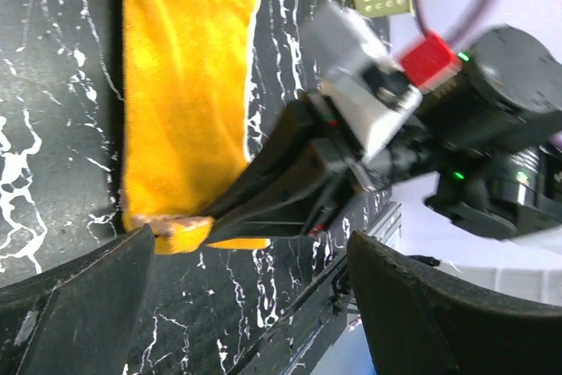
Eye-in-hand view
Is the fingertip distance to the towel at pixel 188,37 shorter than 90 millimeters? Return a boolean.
False

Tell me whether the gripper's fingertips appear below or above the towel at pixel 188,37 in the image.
Below

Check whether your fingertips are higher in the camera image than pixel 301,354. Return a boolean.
True

